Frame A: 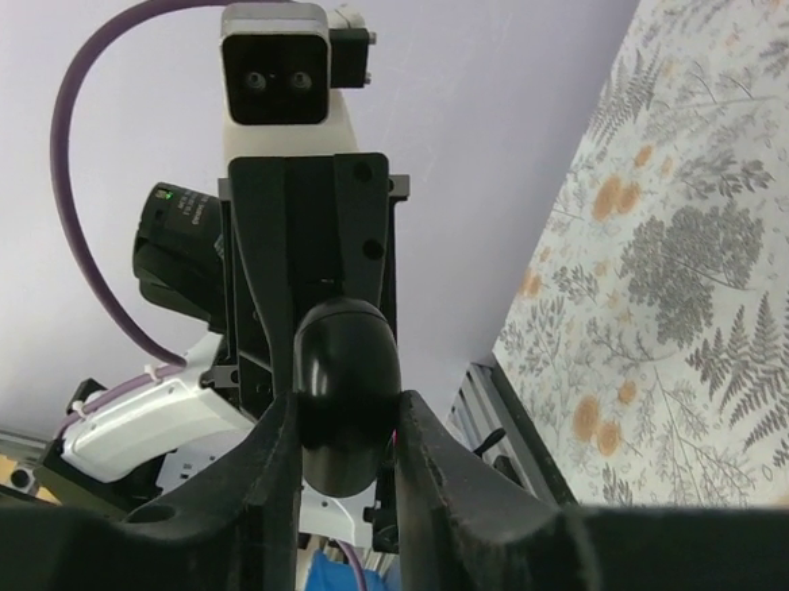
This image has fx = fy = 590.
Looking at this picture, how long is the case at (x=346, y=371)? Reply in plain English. Approximately 1.9 inches.
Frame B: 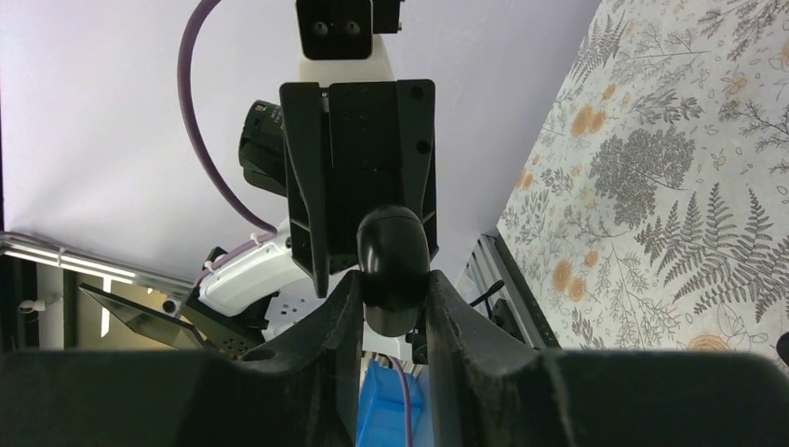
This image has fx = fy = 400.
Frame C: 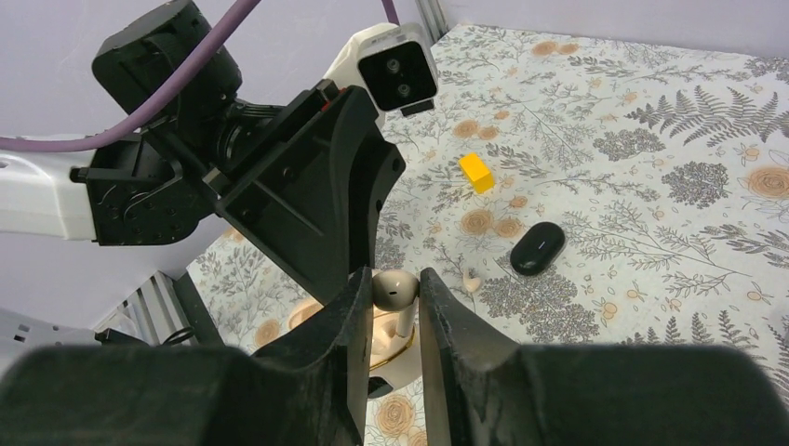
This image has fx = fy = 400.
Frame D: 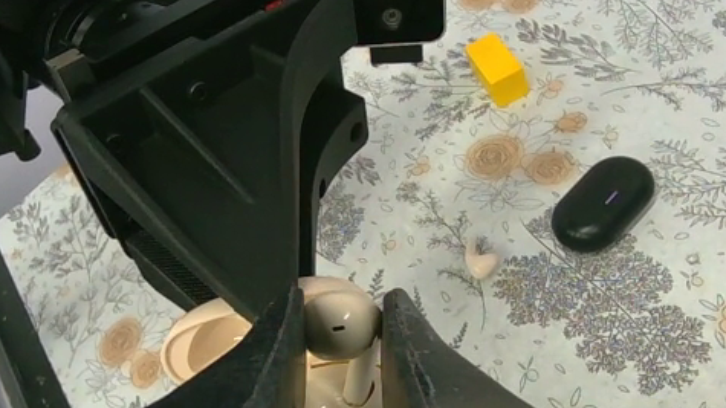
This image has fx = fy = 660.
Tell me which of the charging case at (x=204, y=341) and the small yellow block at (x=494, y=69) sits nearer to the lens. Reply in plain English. Pretty sure it's the charging case.
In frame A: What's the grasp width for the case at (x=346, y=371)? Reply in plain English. I'd say 0.9 inches.
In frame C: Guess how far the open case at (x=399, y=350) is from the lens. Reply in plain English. It's about 6.4 inches away.
